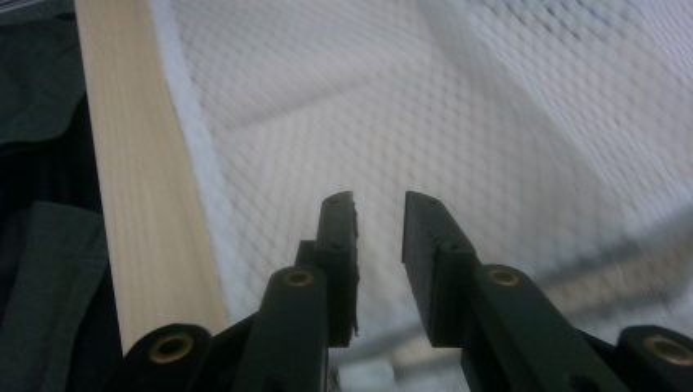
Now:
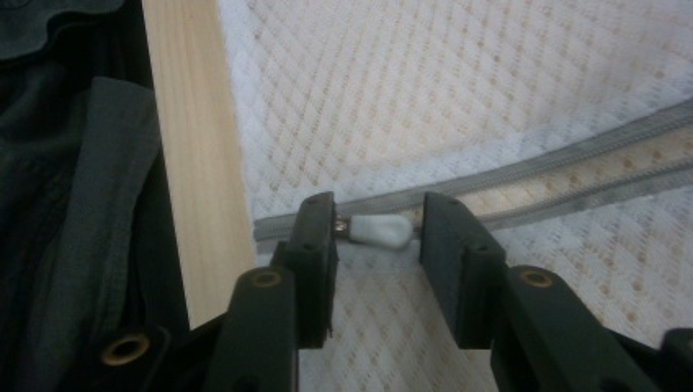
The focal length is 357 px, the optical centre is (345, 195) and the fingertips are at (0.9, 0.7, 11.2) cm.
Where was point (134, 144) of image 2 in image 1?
[78, 269]
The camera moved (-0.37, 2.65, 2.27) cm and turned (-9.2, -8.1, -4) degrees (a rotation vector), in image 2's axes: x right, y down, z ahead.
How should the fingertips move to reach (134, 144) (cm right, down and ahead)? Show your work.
Match in image 1: (78, 269)
Lens distortion: small
With the camera's turn undone = (78, 269) rotated by (9.2, 8.1, 4) degrees = (151, 192)
Parallax in y = 192 - 144 = 48 px
Pixels from centre = 192 - 195 = -3 px
Depth = (focal length · move down - pixels from centre · move ahead) / parallax = (357 · 2.65 - (-3) · 2.27) / 48 = (946.05 - (-6.81)) / 48 = 952.86 / 48 = 19.9 cm
Right of the camera = (x - centre x) · depth / focal length = (134 - 345) · 19.9 / 357 = -11.8 cm
Down from the camera = (y - centre y) · depth / focal length = (144 - 195) · 19.9 / 357 = -2.8 cm
From the fingertips = (right, down, depth) - fingertips = (-11.8, -2.8, 19.9) - (0.9, 0.7, 11.2) = (-12.7, -3.5, 8.7) cm
Between the fingers? no
